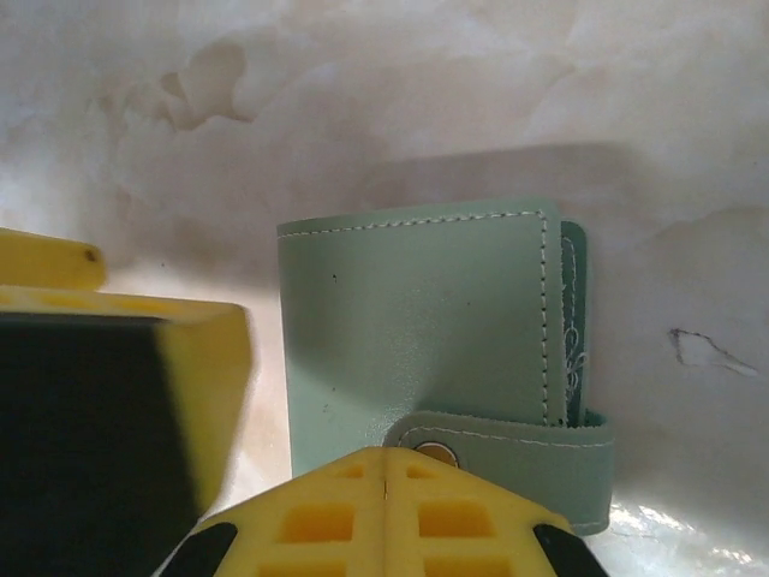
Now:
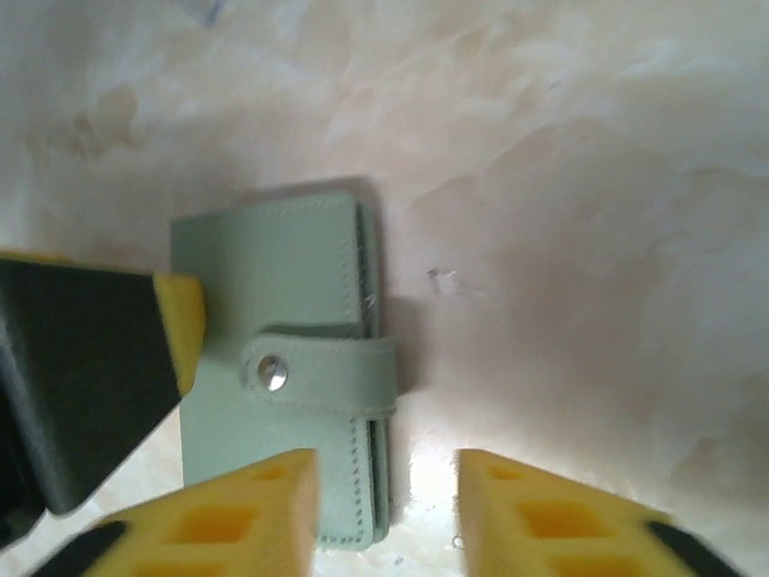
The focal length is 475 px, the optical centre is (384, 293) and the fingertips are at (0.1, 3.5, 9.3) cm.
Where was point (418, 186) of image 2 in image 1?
[670, 212]
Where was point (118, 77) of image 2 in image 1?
[221, 27]
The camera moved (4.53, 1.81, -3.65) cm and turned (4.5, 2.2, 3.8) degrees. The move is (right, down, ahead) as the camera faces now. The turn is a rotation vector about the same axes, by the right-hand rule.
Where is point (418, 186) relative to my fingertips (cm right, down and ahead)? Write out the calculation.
Match in image 1: (670, 212)
Lens distortion: small
Without the rotation = (670, 212) rotated by (-4.5, -2.2, -3.8) degrees = (638, 234)
Parallax in x = 638 - 418 = 220 px
Pixels from centre = 638 - 384 = 254 px
Depth = (focal length × move right - pixels from centre × move ahead) / parallax = (475 × 4.53 - 254 × (-3.65)) / 220 = (2151.75 - (-927.1)) / 220 = 3078.85 / 220 = 14.0 cm
Right of the camera = (x - centre x) × depth / focal length = (418 - 384) × 14.0 / 475 = 1.0 cm
Down from the camera = (y - centre y) × depth / focal length = (186 - 293) × 14.0 / 475 = -3.2 cm
Offset = (right, down, depth) - fingertips = (1.0, -3.2, 14.0) - (0.1, 3.5, 9.3) = (0.9, -6.7, 4.7) cm
Is that point where the fingertips would close? no
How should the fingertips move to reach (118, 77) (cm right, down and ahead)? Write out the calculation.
Match in image 1: (221, 27)
Lens distortion: small
Without the rotation = (221, 27) rotated by (-4.5, -2.2, -3.8) degrees = (191, 82)
Parallax in x = 191 - 118 = 73 px
Pixels from centre = 191 - 384 = -193 px
Depth = (focal length × move right - pixels from centre × move ahead) / parallax = (475 × 4.53 - (-193) × (-3.65)) / 73 = (2151.75 - 704.45) / 73 = 1447.3 / 73 = 19.8 cm
Right of the camera ≈ -11.2 cm
Down from the camera ≈ -9.2 cm
Offset = (right, down, depth) - fingertips = (-11.2, -9.2, 19.8) - (0.1, 3.5, 9.3) = (-11.3, -12.7, 10.5) cm
Is that point where the fingertips would close? no
